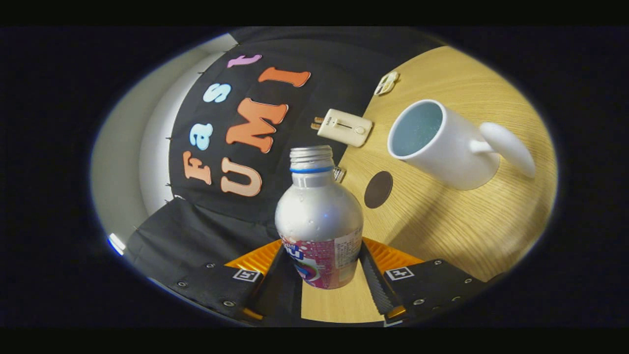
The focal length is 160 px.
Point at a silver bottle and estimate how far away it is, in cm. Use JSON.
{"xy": [317, 212], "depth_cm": 9.8}
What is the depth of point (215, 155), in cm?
95.3
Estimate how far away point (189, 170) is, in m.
1.02
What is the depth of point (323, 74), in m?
0.68
